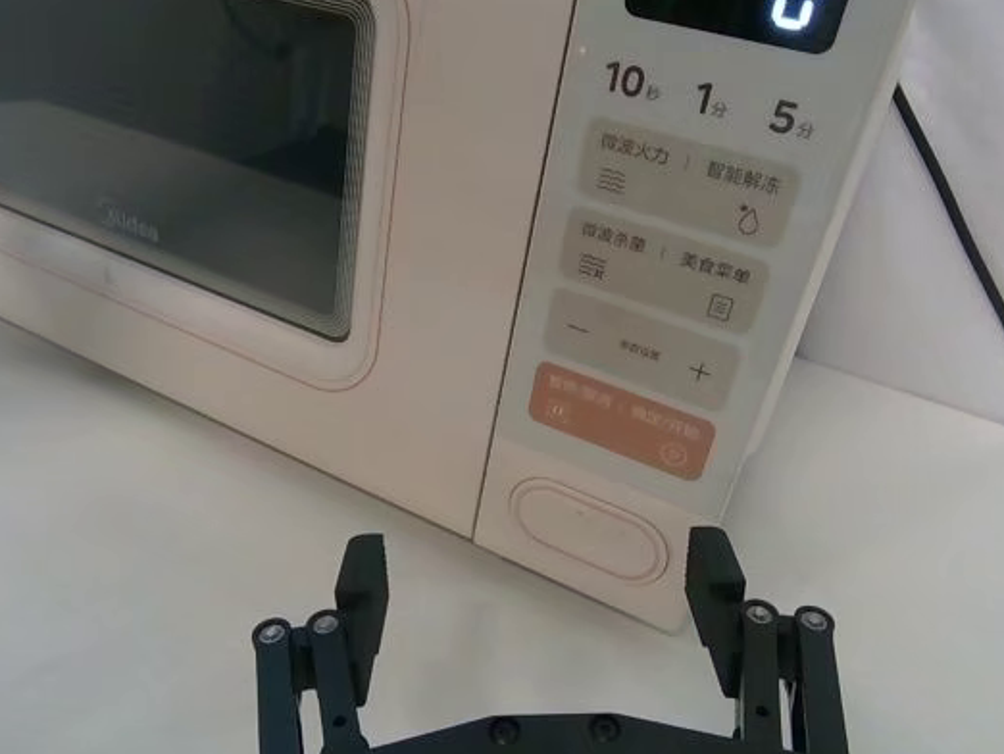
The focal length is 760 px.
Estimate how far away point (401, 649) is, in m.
0.256
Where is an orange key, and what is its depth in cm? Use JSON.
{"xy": [627, 431], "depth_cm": 24.0}
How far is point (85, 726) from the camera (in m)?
0.215
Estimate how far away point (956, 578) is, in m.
0.336
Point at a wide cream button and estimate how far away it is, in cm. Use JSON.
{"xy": [577, 531], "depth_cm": 26.3}
